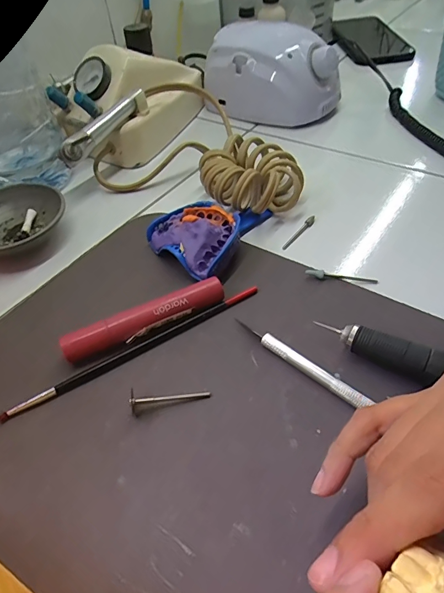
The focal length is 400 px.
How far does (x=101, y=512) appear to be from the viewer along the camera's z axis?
7.46 inches

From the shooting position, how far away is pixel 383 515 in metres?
0.111

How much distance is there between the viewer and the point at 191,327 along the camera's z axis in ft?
0.852

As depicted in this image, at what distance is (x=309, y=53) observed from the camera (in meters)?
0.411

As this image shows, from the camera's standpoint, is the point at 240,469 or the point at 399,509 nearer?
the point at 399,509

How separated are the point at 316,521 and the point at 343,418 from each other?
52mm

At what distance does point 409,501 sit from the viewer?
109 mm

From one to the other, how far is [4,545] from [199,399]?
0.111 metres

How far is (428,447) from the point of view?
121mm

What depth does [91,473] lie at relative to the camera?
203 mm

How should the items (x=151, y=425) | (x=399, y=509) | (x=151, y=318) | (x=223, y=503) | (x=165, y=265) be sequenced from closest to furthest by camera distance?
1. (x=399, y=509)
2. (x=223, y=503)
3. (x=151, y=425)
4. (x=151, y=318)
5. (x=165, y=265)

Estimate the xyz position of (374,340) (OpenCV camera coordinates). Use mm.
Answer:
(83, 24, 217)

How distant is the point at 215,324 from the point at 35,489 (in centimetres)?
13.3

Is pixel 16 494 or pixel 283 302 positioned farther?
pixel 283 302

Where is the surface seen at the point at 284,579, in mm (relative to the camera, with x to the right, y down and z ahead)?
(26, 118, 165)

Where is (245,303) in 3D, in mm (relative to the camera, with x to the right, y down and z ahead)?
(16, 5, 269)

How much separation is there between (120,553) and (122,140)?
1.125 ft

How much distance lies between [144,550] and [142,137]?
35.3cm

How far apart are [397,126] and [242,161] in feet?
0.649

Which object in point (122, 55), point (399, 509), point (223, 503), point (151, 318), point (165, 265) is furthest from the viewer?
point (122, 55)

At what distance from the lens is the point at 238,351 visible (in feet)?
0.806

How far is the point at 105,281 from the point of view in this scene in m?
0.304

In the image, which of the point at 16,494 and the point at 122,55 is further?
the point at 122,55
